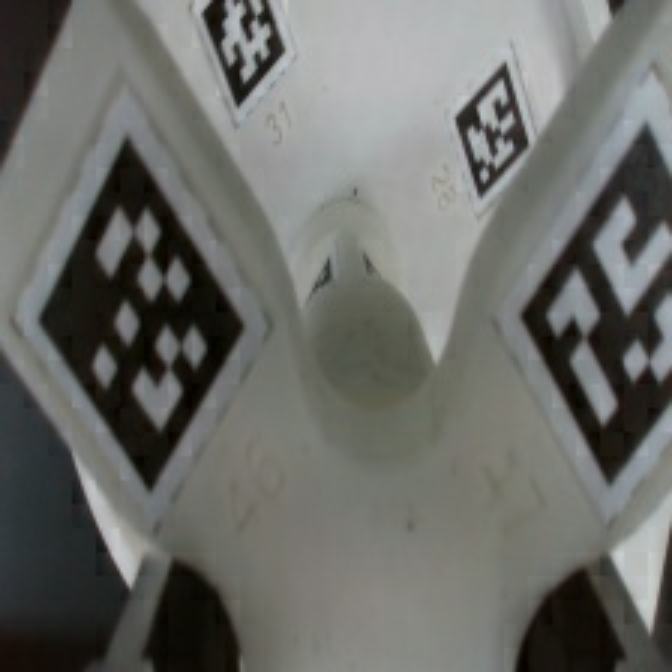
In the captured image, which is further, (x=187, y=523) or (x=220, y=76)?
(x=220, y=76)

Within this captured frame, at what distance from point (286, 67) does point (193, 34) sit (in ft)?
0.102

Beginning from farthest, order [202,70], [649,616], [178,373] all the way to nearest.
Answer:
[649,616], [202,70], [178,373]

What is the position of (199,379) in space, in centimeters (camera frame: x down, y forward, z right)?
(0.4, 6.3, -1.9)

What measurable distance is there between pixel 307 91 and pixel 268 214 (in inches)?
1.11

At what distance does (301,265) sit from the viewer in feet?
0.541

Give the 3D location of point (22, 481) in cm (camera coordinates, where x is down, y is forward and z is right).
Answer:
(3.4, 18.8, -12.6)

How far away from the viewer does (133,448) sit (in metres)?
0.064

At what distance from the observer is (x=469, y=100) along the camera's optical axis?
0.167 m

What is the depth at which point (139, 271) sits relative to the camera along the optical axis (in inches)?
2.35

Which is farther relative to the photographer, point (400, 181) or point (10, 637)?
point (10, 637)

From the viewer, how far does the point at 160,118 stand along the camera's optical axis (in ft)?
0.186

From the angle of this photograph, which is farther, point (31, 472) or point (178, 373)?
point (31, 472)

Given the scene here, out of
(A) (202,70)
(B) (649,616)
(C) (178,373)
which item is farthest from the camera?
(B) (649,616)

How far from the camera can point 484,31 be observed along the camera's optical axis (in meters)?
0.162

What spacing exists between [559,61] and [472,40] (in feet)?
0.098

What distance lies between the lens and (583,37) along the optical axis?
15.4 cm

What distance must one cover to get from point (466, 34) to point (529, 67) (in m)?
0.023

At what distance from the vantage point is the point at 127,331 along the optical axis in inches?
2.41

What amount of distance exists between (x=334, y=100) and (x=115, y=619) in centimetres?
15.2

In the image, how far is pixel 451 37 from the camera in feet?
0.533

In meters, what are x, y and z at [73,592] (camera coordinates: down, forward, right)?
(0.062, 0.199, -0.112)
